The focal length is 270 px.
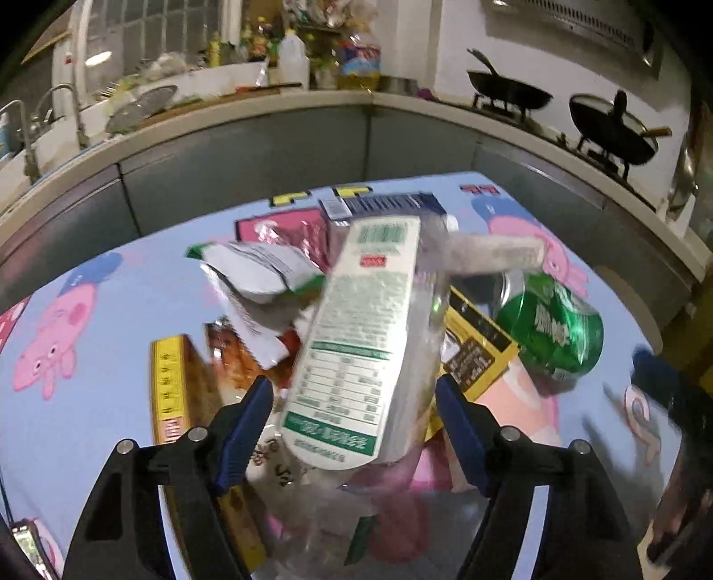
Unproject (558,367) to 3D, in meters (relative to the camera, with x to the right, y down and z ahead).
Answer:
(0.143, 0.043, 0.148)

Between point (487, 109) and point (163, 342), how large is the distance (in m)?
0.996

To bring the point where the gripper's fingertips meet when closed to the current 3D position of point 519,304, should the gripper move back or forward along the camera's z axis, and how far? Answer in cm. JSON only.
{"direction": "forward", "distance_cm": 2.5}

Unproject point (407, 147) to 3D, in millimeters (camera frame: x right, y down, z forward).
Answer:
(171, -499, 744)

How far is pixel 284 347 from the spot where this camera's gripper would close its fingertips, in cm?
4.3

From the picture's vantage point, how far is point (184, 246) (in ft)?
0.904

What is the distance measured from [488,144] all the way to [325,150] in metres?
0.479

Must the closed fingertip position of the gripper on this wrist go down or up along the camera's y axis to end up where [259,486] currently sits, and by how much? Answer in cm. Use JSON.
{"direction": "down", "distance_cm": 5.9}

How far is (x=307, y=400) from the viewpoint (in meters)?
0.101

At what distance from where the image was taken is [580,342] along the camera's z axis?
5.76 inches

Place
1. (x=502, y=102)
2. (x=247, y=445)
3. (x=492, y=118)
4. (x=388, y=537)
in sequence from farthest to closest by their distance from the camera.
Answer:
(x=502, y=102)
(x=492, y=118)
(x=388, y=537)
(x=247, y=445)

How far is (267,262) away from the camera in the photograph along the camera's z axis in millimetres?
152

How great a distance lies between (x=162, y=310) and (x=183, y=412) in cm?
15.2

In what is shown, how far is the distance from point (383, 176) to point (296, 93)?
1.382ft

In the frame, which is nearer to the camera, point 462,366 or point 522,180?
point 462,366

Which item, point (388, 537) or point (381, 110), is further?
point (381, 110)

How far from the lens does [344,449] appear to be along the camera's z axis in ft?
0.285

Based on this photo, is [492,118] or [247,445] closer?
[247,445]

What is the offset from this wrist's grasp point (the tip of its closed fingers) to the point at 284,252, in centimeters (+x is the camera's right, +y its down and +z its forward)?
(-4.3, -6.9, 3.6)

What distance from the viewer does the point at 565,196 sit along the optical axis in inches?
18.95

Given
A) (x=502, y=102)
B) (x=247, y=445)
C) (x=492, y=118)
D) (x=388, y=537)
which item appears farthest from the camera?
(x=502, y=102)

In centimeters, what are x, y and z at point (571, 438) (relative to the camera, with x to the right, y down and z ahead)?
(18.1, 11.0, 15.2)

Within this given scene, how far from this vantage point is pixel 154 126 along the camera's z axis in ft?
1.202

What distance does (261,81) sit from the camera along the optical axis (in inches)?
30.38

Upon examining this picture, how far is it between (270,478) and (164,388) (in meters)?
0.070

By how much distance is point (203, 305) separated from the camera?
8.56 inches

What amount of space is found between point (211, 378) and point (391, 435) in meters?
0.122
